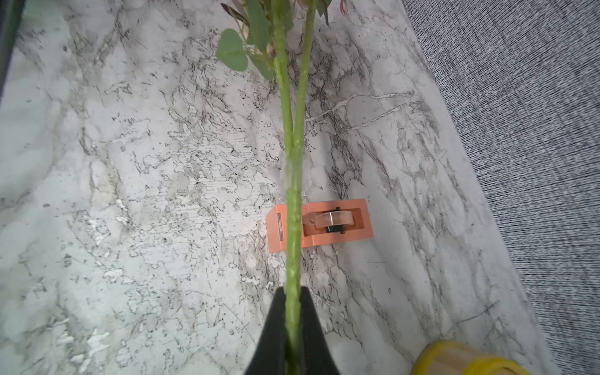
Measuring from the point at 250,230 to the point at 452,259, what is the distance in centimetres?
33.3

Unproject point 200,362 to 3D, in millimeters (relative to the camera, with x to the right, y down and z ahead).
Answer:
(-90, 164, 205)

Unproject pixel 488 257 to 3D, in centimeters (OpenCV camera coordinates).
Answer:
(34.7, 12.4, 37.1)

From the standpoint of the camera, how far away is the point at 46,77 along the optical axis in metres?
0.242

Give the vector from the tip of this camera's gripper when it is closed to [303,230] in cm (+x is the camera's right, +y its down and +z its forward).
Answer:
(1.2, 0.1, 14.5)

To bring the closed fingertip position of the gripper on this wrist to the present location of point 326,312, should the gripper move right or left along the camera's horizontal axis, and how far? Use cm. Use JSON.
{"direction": "right", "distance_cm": 4.0}

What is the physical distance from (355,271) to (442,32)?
57.4 cm

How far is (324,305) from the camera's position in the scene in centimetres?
25.9

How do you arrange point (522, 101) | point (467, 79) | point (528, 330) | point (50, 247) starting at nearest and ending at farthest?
1. point (50, 247)
2. point (528, 330)
3. point (522, 101)
4. point (467, 79)

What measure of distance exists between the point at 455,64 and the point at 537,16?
13.0 cm

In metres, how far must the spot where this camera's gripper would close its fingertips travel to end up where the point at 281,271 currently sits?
0.169

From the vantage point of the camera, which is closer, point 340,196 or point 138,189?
point 138,189

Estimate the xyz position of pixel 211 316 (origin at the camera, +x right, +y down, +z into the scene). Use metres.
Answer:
(-0.085, 0.131, 0.220)

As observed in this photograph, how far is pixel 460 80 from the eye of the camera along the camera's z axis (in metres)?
0.470

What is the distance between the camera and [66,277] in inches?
7.66

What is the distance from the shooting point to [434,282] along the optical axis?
319 mm

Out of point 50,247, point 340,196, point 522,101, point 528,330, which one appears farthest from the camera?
point 522,101

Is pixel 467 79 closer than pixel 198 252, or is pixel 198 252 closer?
pixel 198 252

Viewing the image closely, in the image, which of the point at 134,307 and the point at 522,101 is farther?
the point at 522,101

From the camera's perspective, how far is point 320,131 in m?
0.343

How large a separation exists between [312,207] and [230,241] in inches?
4.14

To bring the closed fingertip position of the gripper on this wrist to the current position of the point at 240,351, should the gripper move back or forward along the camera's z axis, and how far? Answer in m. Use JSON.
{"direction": "forward", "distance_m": 0.123}

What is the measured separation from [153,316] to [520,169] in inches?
23.24

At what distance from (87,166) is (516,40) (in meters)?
0.697

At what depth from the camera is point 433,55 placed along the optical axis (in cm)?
52.3

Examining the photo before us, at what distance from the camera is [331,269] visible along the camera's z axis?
27.6 centimetres

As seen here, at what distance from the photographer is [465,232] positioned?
37.4 centimetres
